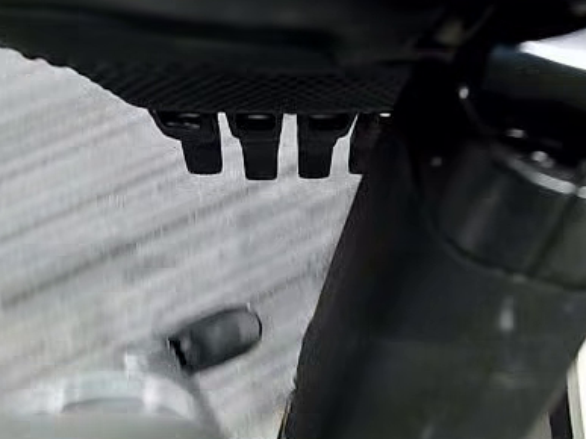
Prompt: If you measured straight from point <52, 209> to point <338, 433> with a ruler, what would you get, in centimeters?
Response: 61.8 cm

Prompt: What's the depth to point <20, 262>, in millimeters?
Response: 577 mm

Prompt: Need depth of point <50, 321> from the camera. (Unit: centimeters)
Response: 57.1 cm

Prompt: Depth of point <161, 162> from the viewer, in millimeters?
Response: 627 mm

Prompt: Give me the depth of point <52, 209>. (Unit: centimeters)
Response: 59.4 cm

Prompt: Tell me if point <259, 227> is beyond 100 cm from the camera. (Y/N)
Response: N

